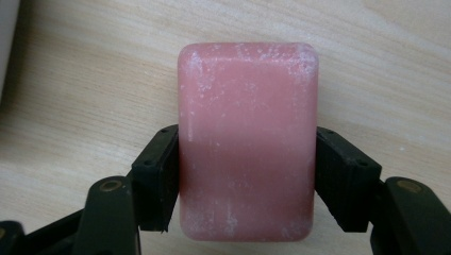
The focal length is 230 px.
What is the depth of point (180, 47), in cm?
11.1
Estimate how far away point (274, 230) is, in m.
0.072
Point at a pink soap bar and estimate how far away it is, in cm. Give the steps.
Pixel: (248, 82)
Edges: (247, 44), (247, 240)
Apparent size = 240 - 44 = 196 px
True size ≈ 6.0 cm
Depth = focal length · true size / apparent size = 230 · 6.0 / 196 = 7.0 cm
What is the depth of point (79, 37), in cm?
11.2
